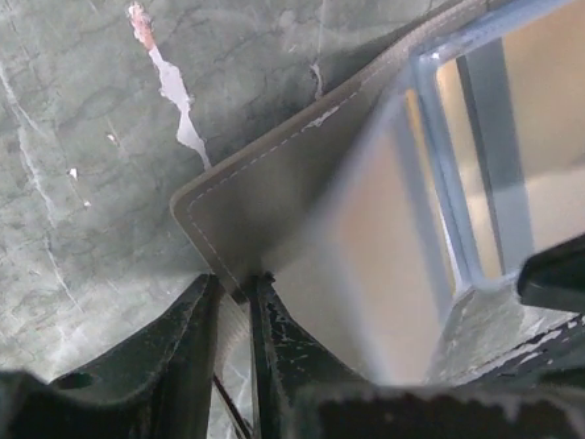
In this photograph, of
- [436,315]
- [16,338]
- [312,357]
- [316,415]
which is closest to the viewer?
[316,415]

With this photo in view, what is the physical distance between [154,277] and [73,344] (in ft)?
0.11

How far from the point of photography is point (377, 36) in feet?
0.46

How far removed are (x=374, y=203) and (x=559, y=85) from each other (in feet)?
0.20

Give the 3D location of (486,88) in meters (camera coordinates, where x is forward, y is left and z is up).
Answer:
(0.146, -0.053, 0.036)

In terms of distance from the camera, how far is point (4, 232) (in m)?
0.13

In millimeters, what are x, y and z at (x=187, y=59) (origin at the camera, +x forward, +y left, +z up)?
(124, 26, 39)

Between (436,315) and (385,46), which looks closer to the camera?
(385,46)

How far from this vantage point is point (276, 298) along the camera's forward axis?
0.13 meters

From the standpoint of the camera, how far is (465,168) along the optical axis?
15.8cm

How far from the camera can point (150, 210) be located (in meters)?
0.14

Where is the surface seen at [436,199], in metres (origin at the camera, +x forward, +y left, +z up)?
(0.162, -0.044, 0.006)

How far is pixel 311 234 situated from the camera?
14.9cm

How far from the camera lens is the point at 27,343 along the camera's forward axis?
0.482ft

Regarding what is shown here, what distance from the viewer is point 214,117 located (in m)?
0.13

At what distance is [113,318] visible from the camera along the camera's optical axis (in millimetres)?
154

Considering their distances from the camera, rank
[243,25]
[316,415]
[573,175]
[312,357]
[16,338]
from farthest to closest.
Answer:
[573,175] → [16,338] → [243,25] → [312,357] → [316,415]

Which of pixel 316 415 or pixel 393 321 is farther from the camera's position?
pixel 393 321

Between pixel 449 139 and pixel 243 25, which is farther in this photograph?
pixel 449 139

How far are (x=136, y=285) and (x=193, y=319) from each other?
2.03 inches

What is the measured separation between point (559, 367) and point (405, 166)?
6.66 inches

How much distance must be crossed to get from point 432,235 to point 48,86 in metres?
0.12

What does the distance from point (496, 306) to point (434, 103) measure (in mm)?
106
